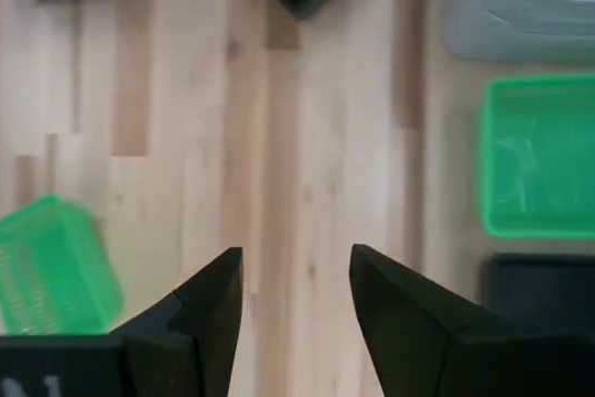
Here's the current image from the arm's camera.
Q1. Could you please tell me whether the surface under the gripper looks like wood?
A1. Yes, it does.

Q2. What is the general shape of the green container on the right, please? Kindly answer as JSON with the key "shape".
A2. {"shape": "rectangular"}

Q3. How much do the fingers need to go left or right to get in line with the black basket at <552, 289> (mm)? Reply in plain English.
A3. Looks like 234 millimetres right.

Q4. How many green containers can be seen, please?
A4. There are two green containers.

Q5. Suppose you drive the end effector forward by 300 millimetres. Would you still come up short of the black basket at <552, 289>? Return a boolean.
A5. false

